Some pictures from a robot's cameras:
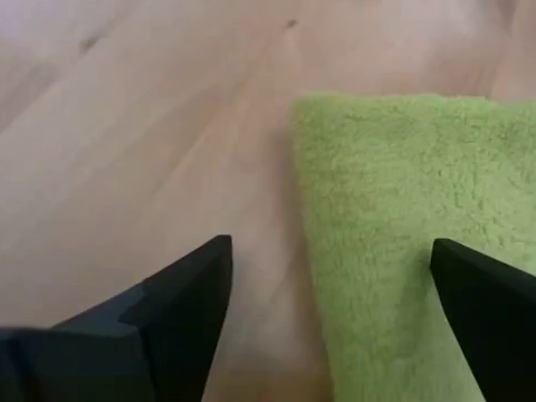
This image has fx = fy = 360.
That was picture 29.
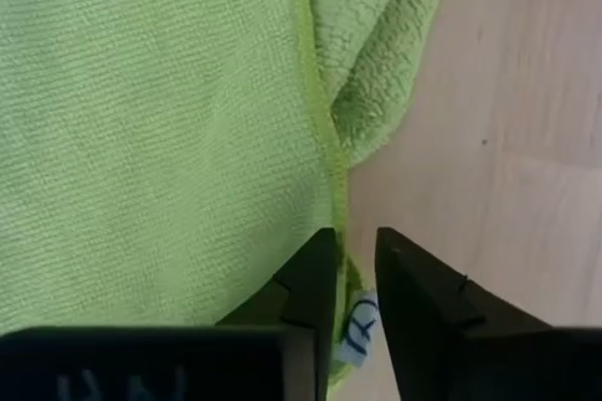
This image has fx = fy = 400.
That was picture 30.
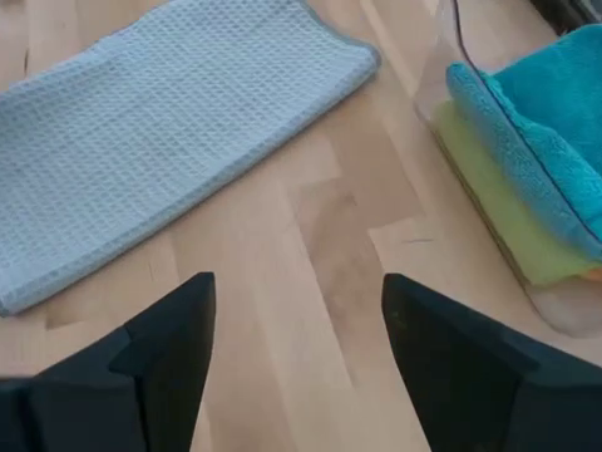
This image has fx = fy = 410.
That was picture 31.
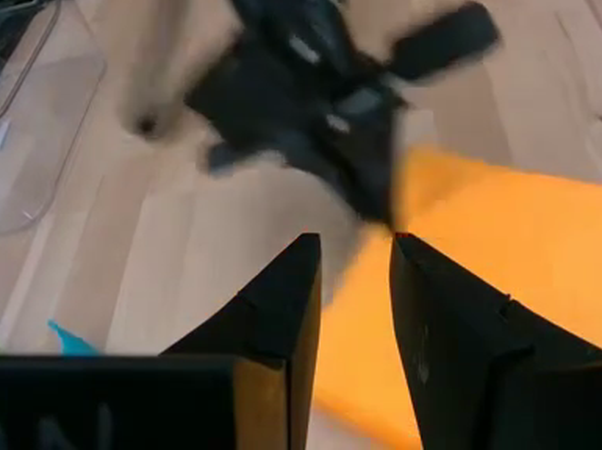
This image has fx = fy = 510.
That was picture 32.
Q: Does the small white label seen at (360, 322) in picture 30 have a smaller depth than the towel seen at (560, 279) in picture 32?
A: Yes.
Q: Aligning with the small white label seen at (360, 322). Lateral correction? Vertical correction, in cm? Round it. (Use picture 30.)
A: Right 0cm; down 3cm.
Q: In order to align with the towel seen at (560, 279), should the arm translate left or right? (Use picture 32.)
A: Right.
